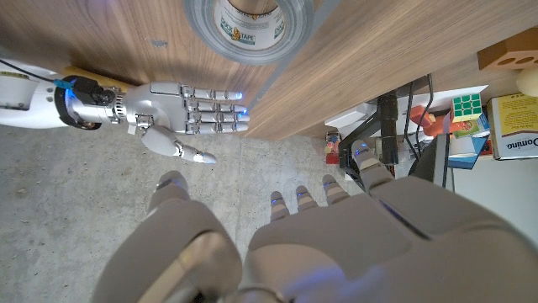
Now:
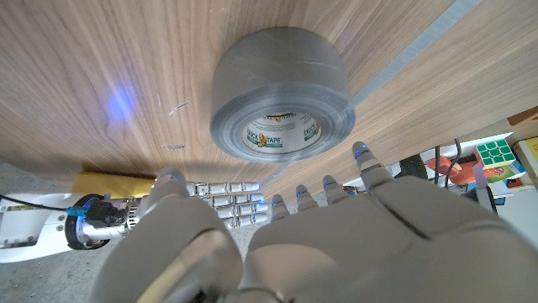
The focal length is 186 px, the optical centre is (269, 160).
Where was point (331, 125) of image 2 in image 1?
[293, 17]
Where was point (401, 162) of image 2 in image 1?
[377, 99]
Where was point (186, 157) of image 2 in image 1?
[170, 58]
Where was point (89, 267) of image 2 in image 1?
[87, 167]
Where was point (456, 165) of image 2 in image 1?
[430, 116]
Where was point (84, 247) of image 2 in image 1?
[76, 124]
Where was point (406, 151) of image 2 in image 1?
[380, 86]
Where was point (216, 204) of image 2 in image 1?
[200, 107]
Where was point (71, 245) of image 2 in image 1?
[62, 118]
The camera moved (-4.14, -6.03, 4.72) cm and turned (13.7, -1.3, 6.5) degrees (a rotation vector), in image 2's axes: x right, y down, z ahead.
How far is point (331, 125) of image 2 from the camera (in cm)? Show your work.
Match in image 1: (293, 17)
Lens distortion: small, but non-square pixels can throw off triangulation
Depth ≈ 17.1 cm
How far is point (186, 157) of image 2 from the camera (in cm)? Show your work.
Match in image 1: (170, 58)
Lens distortion: small, but non-square pixels can throw off triangulation
Depth ≈ 34.0 cm
